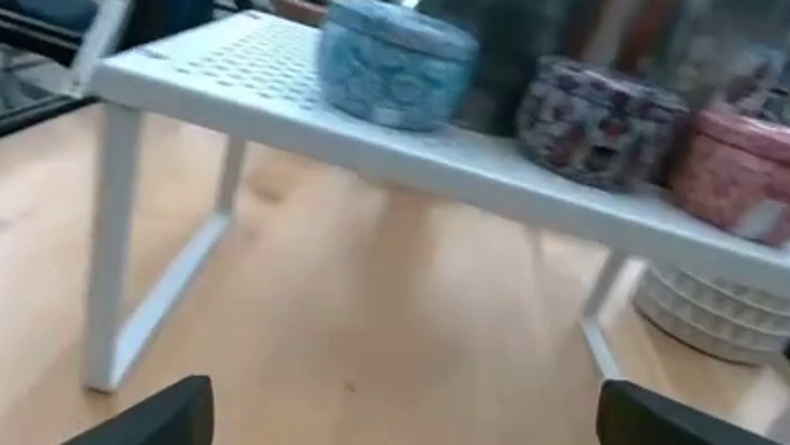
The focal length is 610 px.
What movement along the gripper's own three axes takes its tips to the pink patterned holder @ (760, 175) in centimetres? Tell me briefly. It needs 14.0 centimeters to the right, 2.2 centimeters up and 13.1 centimeters forward.
Please say distance from gripper finger tip until the blue patterned holder @ (393, 55). (in centimetres) Tell me briefly. Something like 15.5 centimeters.
